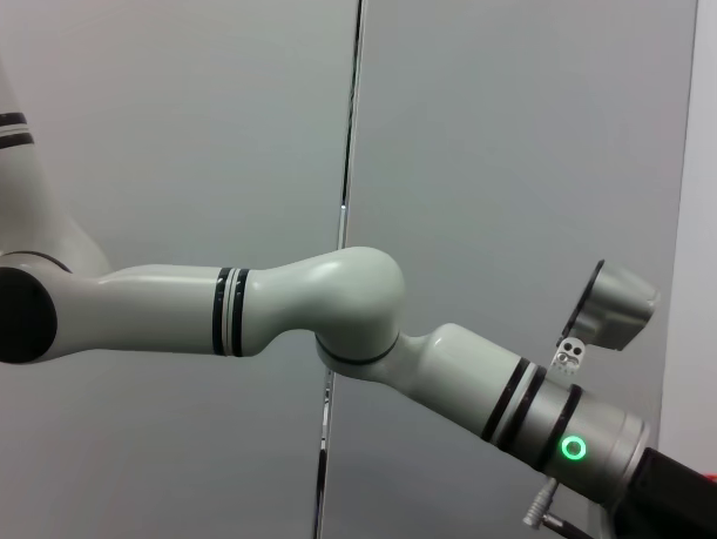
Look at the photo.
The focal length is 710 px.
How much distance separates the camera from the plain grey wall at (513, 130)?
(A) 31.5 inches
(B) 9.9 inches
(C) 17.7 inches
(A) 31.5 inches

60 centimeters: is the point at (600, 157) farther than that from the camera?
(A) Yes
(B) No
(A) Yes

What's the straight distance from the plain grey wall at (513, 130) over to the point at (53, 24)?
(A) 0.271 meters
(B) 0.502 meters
(B) 0.502 meters

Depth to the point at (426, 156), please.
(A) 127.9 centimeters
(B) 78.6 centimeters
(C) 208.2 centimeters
(B) 78.6 centimeters

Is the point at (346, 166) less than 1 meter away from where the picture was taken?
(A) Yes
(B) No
(A) Yes

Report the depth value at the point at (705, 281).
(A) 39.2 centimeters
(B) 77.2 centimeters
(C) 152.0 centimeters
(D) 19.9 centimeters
(B) 77.2 centimeters

